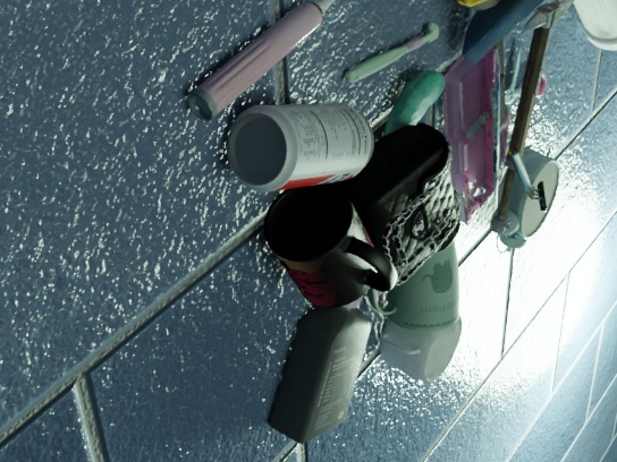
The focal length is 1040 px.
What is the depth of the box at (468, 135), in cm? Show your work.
Endpoints: (463, 58), (465, 221)
Physical size ≈ 19.3 cm
Size in pixels = √((465 − 463)² + (221 − 58)²) = 163 px
Distance = focal length × physical size ÷ size in pixels = 1040 × 19.3 ÷ 163 = 123.1 cm
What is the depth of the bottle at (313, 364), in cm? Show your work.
Endpoints: (340, 306), (298, 442)
Physical size ≈ 14.8 cm
Size in pixels = √((340 − 298)² + (442 − 306)²) = 142 px
Distance = focal length × physical size ÷ size in pixels = 1040 × 14.8 ÷ 142 = 108.4 cm
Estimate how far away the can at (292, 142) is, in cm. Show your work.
Endpoints: (226, 149), (373, 147)
Physical size ≈ 12.5 cm
Size in pixels = √((373 − 226)² + (149 − 147)²) = 147 px
Distance = focal length × physical size ÷ size in pixels = 1040 × 12.5 ÷ 147 = 88.4 cm
